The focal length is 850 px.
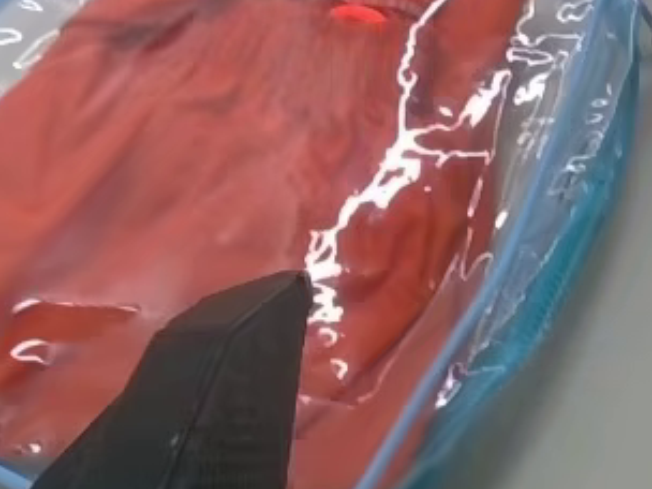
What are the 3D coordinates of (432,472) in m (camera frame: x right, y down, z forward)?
(0.026, 0.055, 0.202)

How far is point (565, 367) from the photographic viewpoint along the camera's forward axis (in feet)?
0.690

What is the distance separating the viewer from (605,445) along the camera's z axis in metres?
0.199

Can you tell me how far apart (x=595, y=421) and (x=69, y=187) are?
15.5 cm

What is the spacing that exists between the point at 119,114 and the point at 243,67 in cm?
3.8

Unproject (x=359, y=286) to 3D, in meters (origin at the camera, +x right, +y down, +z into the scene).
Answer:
(0.009, 0.011, 0.216)

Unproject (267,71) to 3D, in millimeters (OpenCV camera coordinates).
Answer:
(-16, -50, 253)

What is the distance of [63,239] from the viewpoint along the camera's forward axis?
0.239 metres

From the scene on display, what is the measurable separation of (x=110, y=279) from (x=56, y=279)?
14 mm

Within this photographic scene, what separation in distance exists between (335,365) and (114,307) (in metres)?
0.060

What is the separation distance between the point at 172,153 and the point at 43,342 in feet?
0.196

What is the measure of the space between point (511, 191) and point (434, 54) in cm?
5.0

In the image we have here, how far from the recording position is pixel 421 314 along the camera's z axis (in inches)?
8.34

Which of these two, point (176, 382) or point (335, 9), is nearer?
point (176, 382)

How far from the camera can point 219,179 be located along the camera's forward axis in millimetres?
236

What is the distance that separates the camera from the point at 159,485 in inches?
2.49

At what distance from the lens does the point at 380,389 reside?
8.13 inches

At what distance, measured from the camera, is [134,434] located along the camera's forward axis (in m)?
0.068

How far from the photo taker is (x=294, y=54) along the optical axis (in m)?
0.254

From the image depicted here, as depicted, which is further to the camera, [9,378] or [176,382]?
[9,378]

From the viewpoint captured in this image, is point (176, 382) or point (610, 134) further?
point (610, 134)
